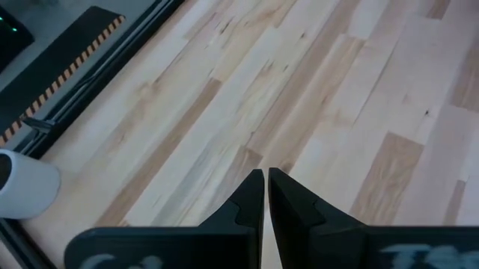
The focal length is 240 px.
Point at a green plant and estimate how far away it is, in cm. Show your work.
Location: (27, 183)
Endpoints: (30, 158), (30, 217)
Size in the image = 217 - 158 = 59 px
Actual size ≈ 9.6 cm
Distance from the camera = focal length × actual size / size in the image = 240 × 9.6 / 59 = 39.1 cm
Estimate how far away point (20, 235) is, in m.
0.368
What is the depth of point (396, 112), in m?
0.340
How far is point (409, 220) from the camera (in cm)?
28.2
